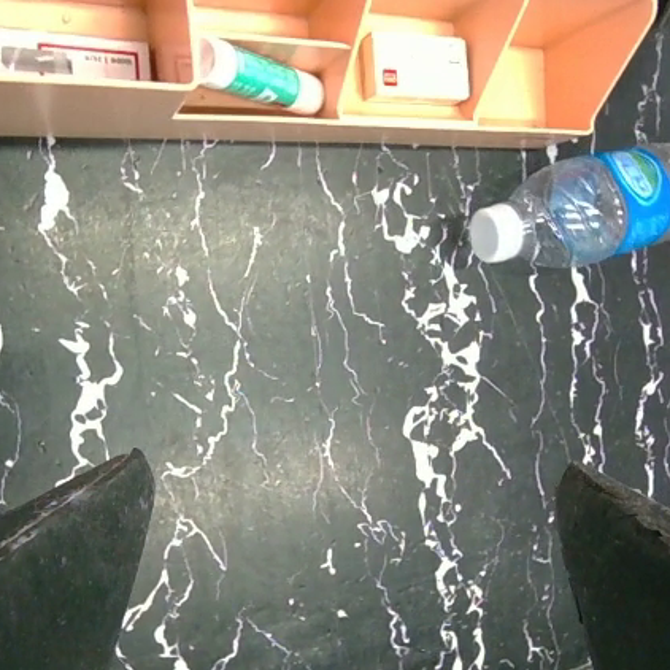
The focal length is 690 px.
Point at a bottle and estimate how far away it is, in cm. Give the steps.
Position in the image: (612, 202)
Endpoints: (613, 153), (633, 249)
Size in pixels = √((633 - 613)² + (249 - 153)²) = 98 px
Real size ≈ 5.4 cm
Distance = focal length · real size / size in pixels = 690 · 5.4 / 98 = 38.0 cm
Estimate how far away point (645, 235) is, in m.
0.39
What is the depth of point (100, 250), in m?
0.34
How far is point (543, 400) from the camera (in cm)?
46.1
